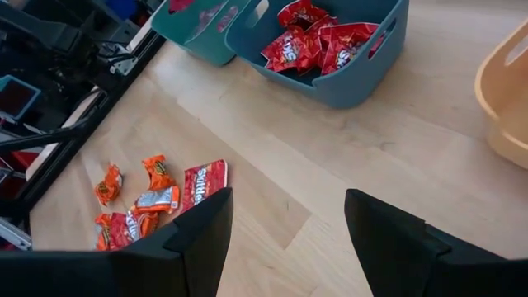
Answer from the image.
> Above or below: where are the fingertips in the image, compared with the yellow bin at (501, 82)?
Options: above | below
below
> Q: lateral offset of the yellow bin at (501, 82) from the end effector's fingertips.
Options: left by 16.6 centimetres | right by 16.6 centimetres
right by 16.6 centimetres
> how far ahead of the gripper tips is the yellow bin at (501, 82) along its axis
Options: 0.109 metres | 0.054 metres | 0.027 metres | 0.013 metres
0.109 metres
